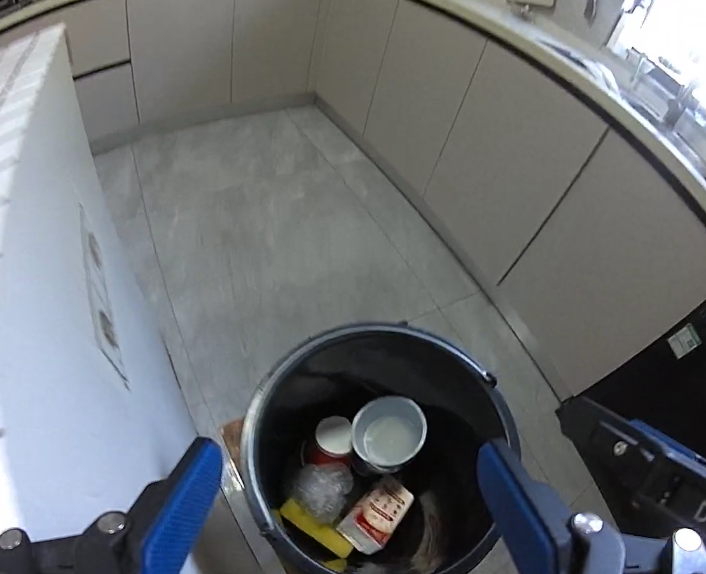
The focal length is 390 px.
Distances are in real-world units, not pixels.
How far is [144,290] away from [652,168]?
140.2 cm

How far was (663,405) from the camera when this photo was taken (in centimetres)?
74.1

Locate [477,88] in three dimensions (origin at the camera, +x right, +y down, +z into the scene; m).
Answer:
(0.366, -0.599, 1.008)

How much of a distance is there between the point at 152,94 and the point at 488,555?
6.789ft

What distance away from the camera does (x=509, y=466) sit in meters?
0.09

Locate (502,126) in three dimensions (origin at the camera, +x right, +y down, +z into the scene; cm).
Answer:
(42.3, -47.0, 99.3)

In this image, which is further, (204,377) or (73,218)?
(204,377)

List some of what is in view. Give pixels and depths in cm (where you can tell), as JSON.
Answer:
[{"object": "crumpled clear plastic bag", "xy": [322, 487]}, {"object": "black trash bin", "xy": [256, 415], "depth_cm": 28.6}, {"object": "red-and-white milk carton", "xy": [378, 512], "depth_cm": 40.1}, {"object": "white bowl", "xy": [389, 434], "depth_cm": 41.7}, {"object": "red cup", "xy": [332, 439], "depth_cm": 43.3}, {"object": "yellow sponge", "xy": [313, 530], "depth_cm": 39.0}]

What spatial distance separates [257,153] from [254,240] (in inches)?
20.11

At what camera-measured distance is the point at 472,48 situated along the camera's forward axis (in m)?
0.96

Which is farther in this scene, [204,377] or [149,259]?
[149,259]

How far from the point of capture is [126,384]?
11.64 inches

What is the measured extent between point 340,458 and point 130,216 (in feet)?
4.04

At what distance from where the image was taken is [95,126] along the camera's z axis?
1.32 m

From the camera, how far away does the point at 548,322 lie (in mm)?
1081

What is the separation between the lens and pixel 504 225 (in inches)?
44.23

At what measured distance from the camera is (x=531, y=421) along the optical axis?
106.8 cm
